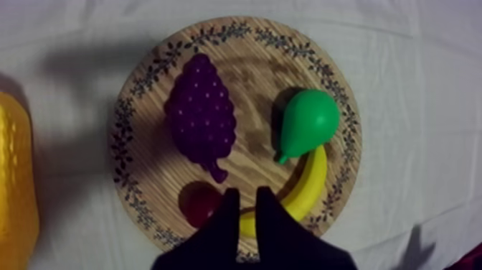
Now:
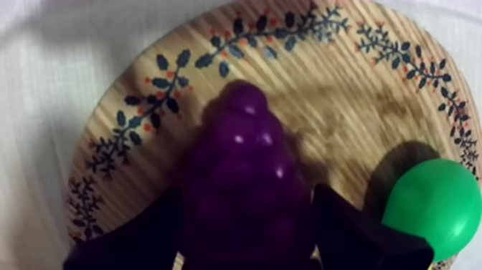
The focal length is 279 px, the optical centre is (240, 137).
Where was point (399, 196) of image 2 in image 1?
[286, 108]
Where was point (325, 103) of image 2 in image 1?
[242, 65]
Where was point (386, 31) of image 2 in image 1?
[271, 31]
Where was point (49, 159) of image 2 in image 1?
[105, 92]
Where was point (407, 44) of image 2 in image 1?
[283, 36]
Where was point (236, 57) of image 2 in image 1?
[201, 44]
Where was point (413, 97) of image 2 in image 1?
[290, 62]
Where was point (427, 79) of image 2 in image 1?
[298, 53]
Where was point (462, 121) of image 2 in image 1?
[328, 76]
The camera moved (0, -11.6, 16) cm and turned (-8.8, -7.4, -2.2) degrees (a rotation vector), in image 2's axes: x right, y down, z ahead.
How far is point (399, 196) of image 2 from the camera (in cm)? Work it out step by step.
Same point in image 1: (286, 108)
Lens distortion: too large to triangulate
Estimated depth ≈ 14.7 cm
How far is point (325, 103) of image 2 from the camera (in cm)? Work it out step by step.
Same point in image 1: (242, 65)
Lens distortion: small
Corrected for the turn = (242, 65) rotated by (8.8, 7.4, 2.2) degrees = (283, 17)
Parallax in y = 17 - 103 = -86 px
Pixels from centre = 17 - 137 = -120 px
Depth = (focal length * move down - pixels from centre * move ahead) / parallax = (279 * (-11.6) - (-120) * 16) / (-86) = (-3236.4 - (-1920)) / (-86) = -1316.4 / (-86) = 15.3 cm
